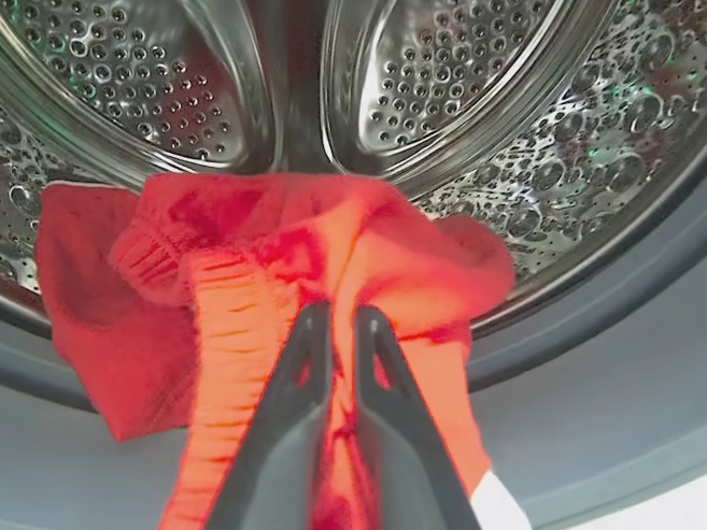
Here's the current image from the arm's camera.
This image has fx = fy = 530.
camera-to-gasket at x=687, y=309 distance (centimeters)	13.9
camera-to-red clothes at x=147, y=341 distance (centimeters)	16.5
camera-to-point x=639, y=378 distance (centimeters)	14.4
